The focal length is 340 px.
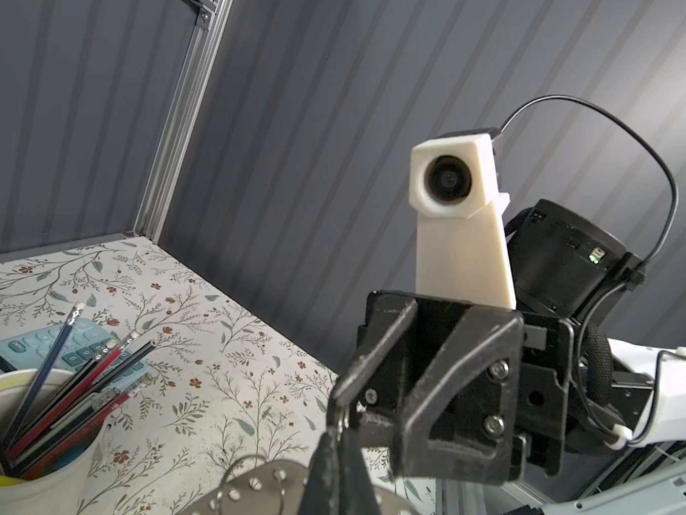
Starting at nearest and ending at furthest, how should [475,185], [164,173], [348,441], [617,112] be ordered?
1. [348,441]
2. [475,185]
3. [617,112]
4. [164,173]

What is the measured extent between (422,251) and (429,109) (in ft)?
1.53

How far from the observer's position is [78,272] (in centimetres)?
53.7

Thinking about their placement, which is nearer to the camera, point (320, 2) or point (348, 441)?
point (348, 441)

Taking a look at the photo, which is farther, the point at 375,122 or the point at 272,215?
the point at 272,215

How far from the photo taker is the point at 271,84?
25.06 inches

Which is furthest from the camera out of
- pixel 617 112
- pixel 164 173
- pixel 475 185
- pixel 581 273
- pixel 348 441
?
pixel 164 173

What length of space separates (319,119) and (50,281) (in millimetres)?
490

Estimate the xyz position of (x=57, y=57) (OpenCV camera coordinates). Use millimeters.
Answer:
(-386, -252, 452)

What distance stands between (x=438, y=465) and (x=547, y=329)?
9.1 centimetres

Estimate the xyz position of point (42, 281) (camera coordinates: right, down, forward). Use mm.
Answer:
(-440, 33, 490)

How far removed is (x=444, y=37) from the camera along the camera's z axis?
549mm

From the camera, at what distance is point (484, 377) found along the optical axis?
14.6cm

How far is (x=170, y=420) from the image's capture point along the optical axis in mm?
414

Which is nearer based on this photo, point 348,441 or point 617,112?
point 348,441

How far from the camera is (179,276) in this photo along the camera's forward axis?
66.2 cm

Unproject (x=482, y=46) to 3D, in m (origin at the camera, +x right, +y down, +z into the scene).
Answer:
(0.218, -0.308, 0.538)

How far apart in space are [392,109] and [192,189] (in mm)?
443

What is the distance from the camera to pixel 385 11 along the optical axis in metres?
0.56

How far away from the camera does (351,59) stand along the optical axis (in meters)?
0.59

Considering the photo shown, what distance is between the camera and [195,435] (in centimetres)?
41.6

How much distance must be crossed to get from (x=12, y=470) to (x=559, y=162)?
716mm

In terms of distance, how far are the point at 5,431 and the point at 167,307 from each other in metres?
0.33
